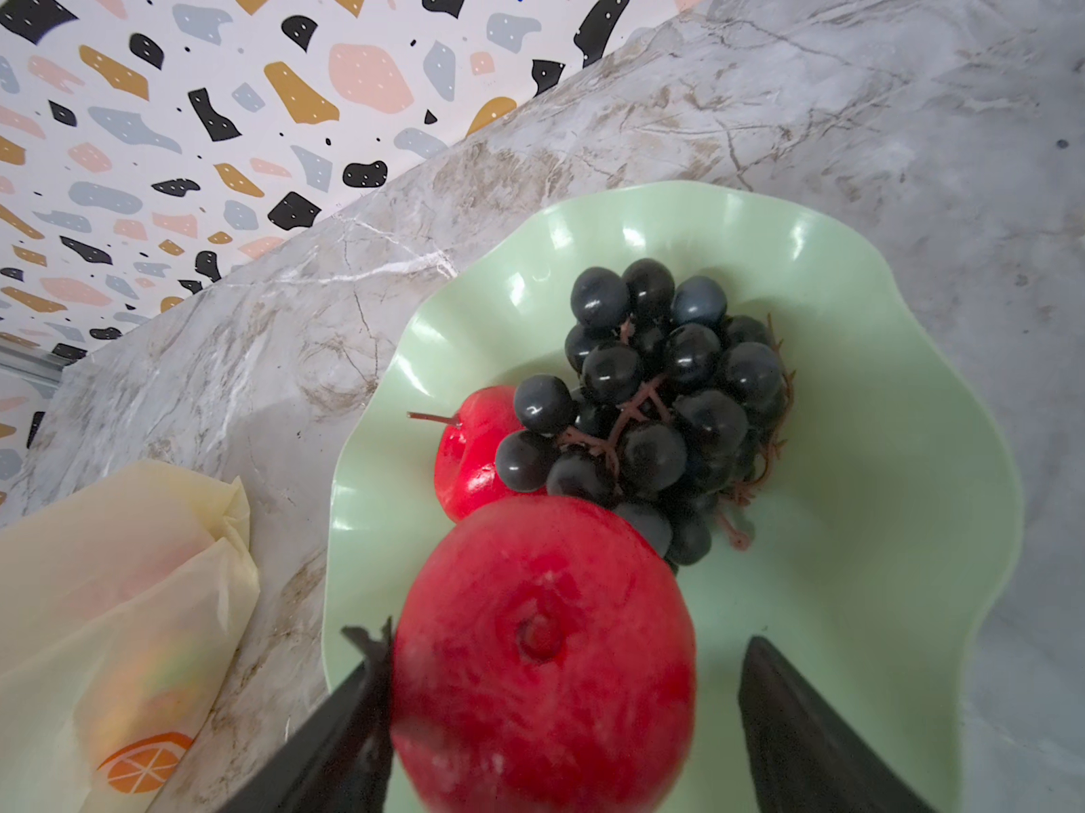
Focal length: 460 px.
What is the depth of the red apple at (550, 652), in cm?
8.1
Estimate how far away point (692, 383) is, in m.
0.139
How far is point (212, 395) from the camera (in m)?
0.419
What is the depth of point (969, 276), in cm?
17.4
